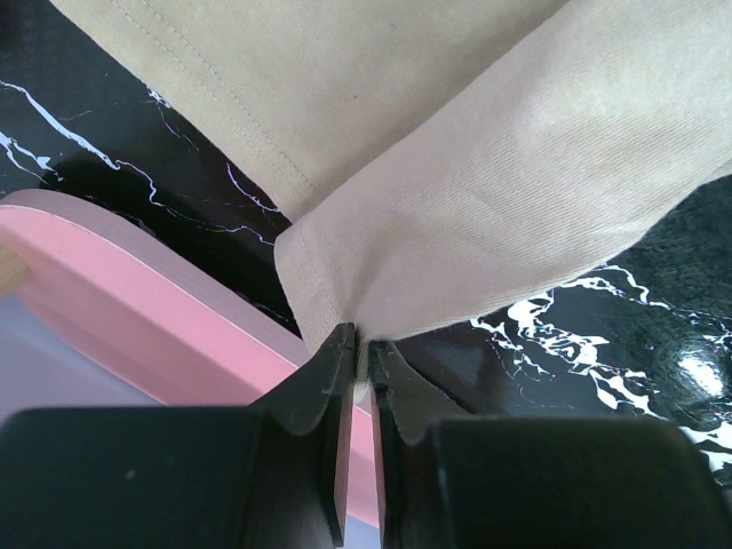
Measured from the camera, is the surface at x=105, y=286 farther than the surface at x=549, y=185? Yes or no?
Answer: yes
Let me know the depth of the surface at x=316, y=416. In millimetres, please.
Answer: 72 mm
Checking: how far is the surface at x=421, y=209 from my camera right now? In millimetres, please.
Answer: 116 mm
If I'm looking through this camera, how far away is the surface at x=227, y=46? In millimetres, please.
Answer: 149 mm
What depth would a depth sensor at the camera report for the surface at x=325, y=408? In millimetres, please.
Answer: 78 mm
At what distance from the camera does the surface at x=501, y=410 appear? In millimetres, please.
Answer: 246 mm
